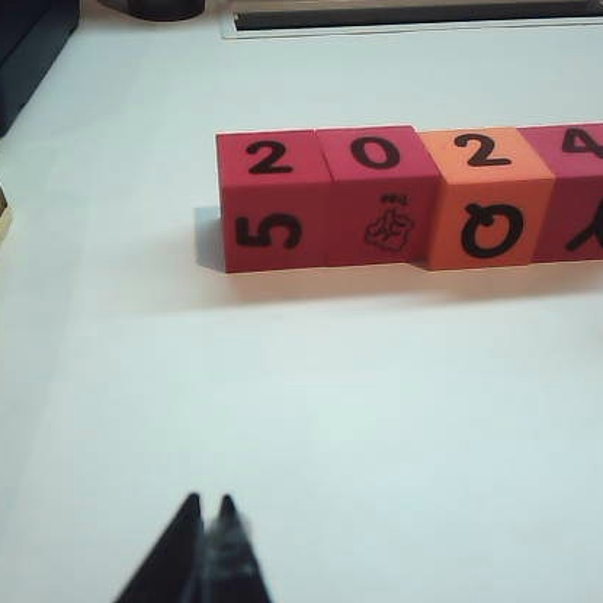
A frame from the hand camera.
If every pixel's x is replaced by the image width minus x, which side of the pinkish-red block at (384, 170) does the orange block at (497, 182) land on, left or right?
A. left
B. right
A
Sweeping a vertical line from the image's left edge toward its right, would it reach the orange block at (497, 182) before the pinkish-red block at (384, 170)?
A. yes
B. no
B
